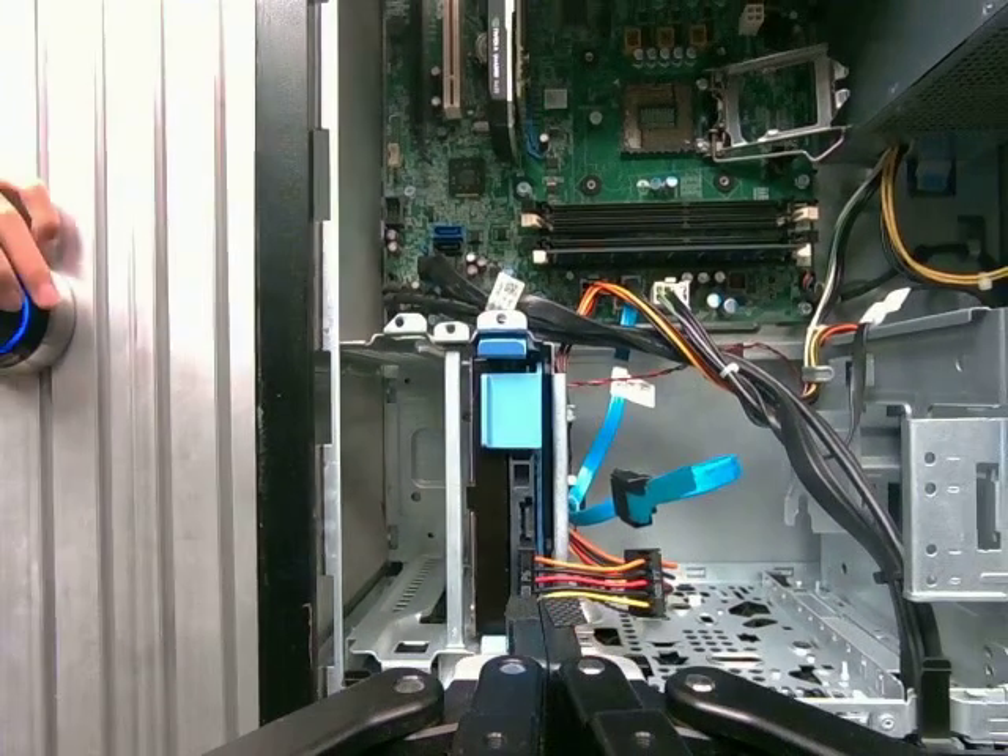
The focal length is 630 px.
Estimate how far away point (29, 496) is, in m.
0.399
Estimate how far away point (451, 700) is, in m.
0.108
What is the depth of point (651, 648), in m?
0.265
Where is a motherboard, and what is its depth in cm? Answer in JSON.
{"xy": [561, 156], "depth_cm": 36.0}
